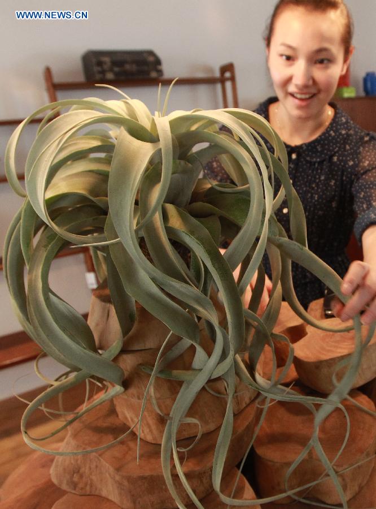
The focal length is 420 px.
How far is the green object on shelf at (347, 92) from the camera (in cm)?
249.0
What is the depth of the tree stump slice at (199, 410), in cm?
43.1
